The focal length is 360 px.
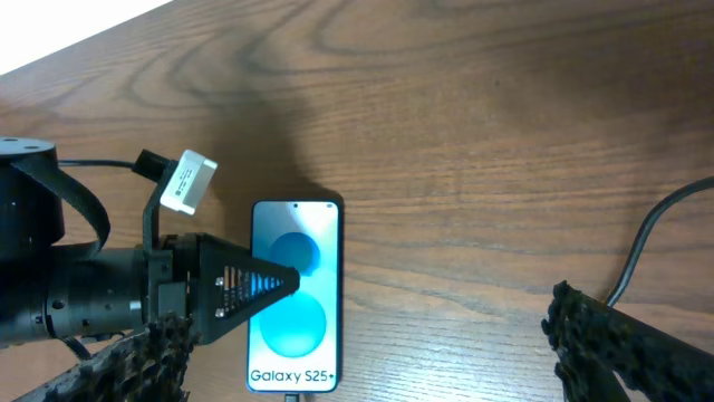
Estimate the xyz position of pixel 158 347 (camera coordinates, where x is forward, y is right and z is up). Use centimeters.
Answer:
(8.0, -4.4, -3.3)

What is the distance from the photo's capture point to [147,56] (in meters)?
0.453

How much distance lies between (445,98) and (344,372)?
237 mm

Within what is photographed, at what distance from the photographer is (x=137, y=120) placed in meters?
0.451

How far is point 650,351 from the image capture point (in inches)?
2.49

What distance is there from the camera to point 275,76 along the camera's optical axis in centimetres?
35.9

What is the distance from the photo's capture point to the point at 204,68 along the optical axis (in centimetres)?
40.5

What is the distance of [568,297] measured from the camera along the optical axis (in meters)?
0.084

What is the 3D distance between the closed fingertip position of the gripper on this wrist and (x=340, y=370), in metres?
0.233

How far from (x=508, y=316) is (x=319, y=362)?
15.2 centimetres

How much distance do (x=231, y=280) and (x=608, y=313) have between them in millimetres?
223

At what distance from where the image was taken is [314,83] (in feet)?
1.107

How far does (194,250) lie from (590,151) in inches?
10.63

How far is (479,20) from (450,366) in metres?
0.261

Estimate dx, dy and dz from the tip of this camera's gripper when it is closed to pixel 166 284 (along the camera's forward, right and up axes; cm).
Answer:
(12.4, -11.3, -1.7)

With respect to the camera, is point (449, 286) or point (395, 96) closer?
point (449, 286)

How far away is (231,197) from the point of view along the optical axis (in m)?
0.371

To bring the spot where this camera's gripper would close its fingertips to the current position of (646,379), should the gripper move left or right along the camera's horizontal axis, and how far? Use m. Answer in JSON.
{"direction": "right", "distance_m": 0.050}

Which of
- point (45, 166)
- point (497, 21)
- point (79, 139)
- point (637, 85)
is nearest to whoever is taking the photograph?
point (45, 166)

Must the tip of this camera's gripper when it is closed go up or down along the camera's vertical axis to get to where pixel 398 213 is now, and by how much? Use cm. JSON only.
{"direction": "up", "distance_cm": 2.3}

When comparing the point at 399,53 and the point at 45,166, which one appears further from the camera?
the point at 399,53

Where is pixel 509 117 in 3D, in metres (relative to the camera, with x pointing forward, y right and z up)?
(0.261, 0.112, 0.059)

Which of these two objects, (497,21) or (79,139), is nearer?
(497,21)

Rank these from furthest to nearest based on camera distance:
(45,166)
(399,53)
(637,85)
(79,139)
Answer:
(79,139) > (399,53) > (637,85) > (45,166)

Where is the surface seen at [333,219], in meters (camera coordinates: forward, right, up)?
(0.305, -0.017, -0.017)

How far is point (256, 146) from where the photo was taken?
1.188ft

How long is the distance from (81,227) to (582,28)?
0.599 metres
